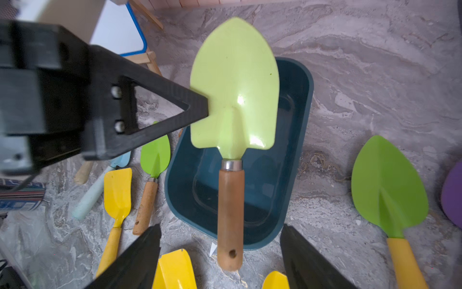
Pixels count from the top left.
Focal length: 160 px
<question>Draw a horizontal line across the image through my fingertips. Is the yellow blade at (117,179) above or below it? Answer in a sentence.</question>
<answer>The yellow blade at (117,179) appears above the fingertips in the image.</answer>
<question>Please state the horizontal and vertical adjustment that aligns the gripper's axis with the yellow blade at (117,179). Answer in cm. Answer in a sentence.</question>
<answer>Go 20.7 cm to the left and 11.5 cm down.</answer>
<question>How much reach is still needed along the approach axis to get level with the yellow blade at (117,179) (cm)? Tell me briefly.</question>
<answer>19.2 cm or so.</answer>
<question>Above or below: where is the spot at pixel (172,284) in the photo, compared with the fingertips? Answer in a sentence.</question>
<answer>The spot at pixel (172,284) appears below the fingertips in the photo.</answer>
